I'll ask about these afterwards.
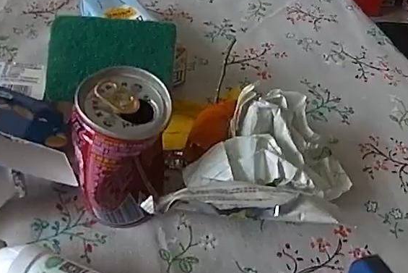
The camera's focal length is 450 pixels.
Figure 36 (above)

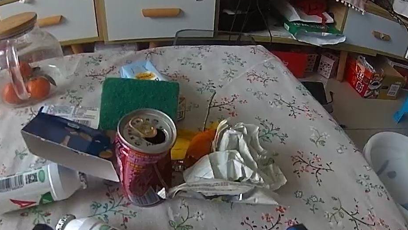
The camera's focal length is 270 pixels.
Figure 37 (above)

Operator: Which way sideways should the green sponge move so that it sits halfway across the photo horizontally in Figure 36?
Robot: right
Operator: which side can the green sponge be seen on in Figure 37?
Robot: left
